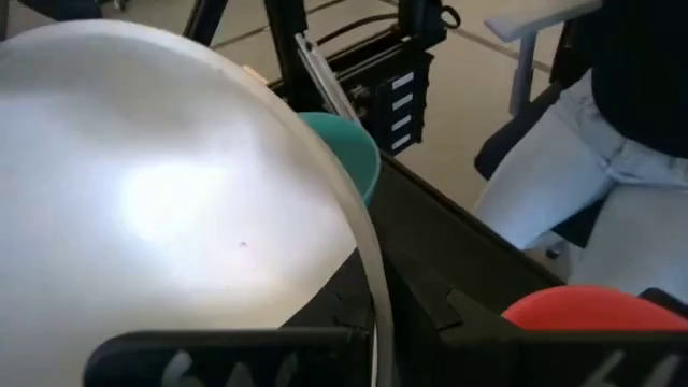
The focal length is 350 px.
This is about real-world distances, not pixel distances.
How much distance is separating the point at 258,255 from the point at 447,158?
132.9cm

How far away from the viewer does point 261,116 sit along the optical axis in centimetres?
11.0

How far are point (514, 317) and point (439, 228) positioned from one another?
0.134 metres

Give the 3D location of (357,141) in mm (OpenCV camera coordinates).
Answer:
(10, -53, 338)

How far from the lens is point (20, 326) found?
122 mm

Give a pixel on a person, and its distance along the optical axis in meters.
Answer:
(602, 161), 0.579 meters

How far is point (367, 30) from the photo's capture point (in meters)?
0.624

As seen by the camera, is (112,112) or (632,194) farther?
(632,194)

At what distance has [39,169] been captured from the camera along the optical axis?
11.7 centimetres

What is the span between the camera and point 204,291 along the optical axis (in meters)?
0.139

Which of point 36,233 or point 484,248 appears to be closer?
point 36,233

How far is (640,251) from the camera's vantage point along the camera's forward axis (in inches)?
20.94

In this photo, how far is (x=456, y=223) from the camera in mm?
340

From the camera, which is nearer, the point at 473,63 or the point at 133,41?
the point at 133,41

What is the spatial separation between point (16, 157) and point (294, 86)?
35.2 centimetres

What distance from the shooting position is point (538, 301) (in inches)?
8.45

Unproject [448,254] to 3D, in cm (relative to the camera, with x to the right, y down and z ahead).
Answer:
(9.4, 5.3, 32.0)

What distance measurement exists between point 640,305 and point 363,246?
0.212 m
